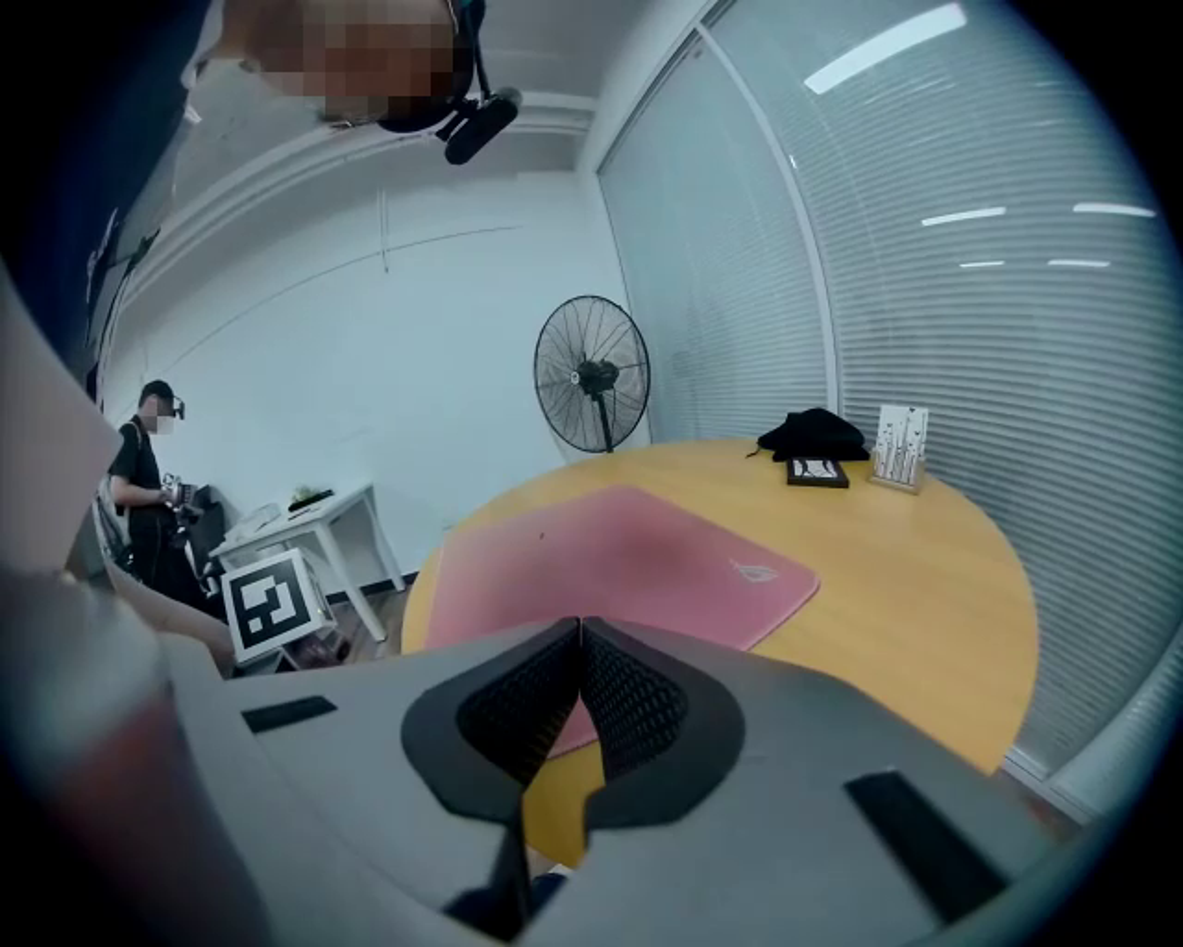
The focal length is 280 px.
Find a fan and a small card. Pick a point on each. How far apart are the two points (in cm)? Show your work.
Fan: pixel (588, 354), depth ≈ 127.1 cm
Small card: pixel (806, 472), depth ≈ 45.0 cm
Offset across the image ≈ 73.2 cm
Depth offset = 127.1 − 45.0 = 82.1 cm
Distance = √(offset across the image² + depth offset²) = √(73.2² + 82.1²) = 110.0 cm
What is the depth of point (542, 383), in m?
1.32
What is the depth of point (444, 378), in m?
1.42
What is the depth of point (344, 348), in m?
1.19
